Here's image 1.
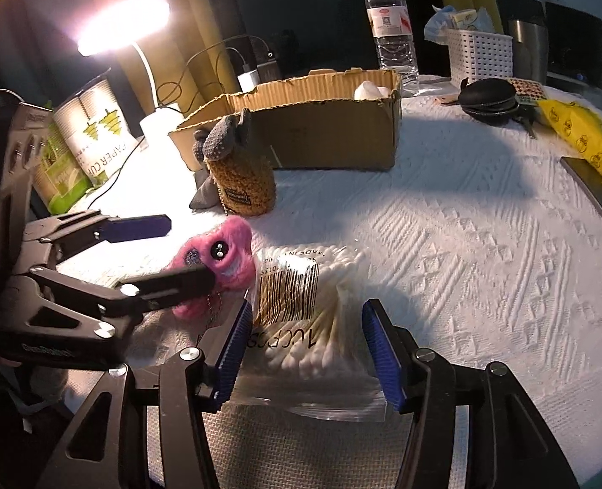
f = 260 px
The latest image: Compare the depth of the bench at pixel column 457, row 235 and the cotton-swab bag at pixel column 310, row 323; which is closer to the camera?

cotton-swab bag

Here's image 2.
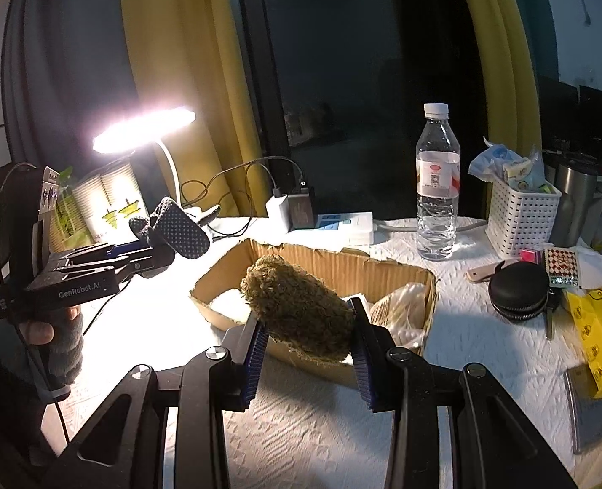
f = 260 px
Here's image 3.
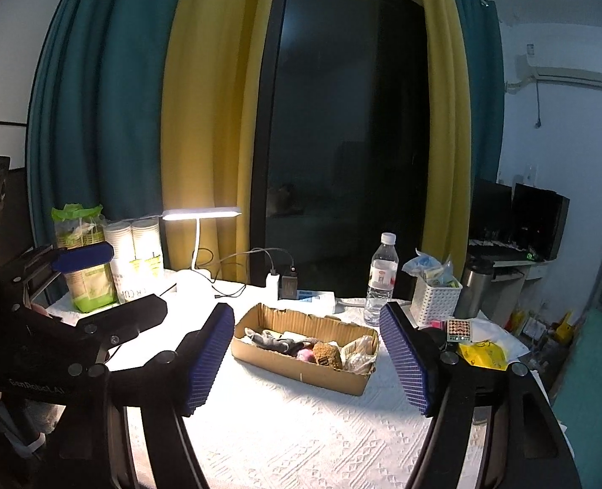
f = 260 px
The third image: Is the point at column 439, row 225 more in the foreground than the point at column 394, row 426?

no

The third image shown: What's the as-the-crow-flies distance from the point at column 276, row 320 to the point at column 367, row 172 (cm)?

78.4

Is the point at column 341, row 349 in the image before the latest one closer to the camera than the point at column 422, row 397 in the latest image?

no

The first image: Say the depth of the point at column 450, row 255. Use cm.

13.9

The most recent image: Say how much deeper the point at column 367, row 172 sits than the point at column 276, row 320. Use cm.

52.2

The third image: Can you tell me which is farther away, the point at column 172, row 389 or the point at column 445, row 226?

point at column 445, row 226

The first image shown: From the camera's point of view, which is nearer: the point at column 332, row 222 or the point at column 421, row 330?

point at column 421, row 330

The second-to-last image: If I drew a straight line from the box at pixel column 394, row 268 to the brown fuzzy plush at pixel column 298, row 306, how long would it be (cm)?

20.0

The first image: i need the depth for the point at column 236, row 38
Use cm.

62.0

